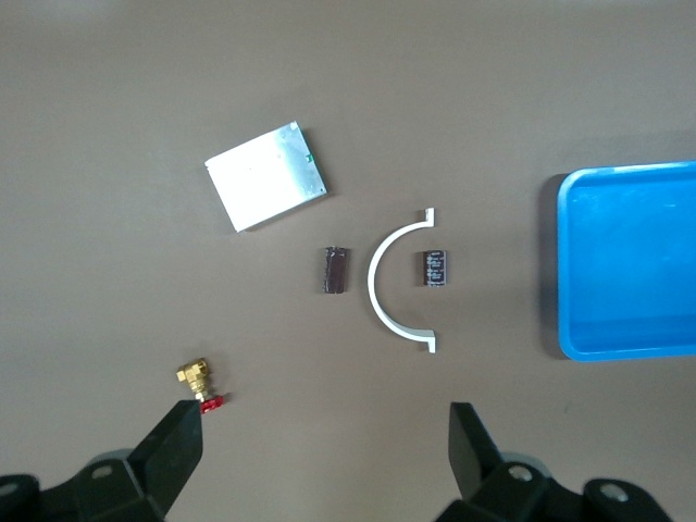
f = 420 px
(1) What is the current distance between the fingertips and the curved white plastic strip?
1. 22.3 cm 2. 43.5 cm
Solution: 2
